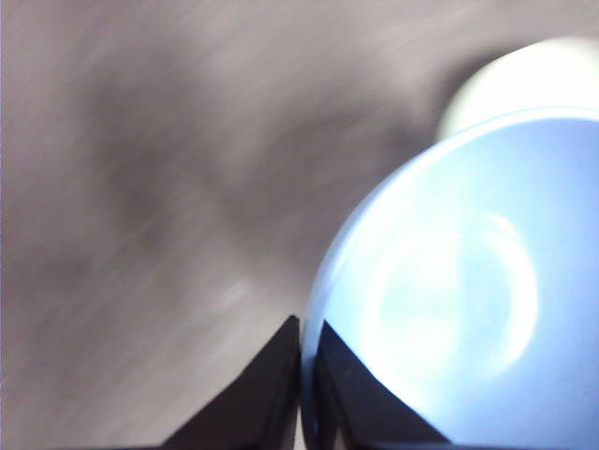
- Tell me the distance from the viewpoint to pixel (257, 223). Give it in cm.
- 25.7 centimeters
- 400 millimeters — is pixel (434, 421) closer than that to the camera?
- Yes
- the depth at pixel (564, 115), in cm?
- 11.3 centimeters
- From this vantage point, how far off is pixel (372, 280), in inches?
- 5.9 inches
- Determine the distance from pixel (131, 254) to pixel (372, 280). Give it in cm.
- 15.2 centimeters
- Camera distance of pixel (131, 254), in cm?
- 24.0 centimeters
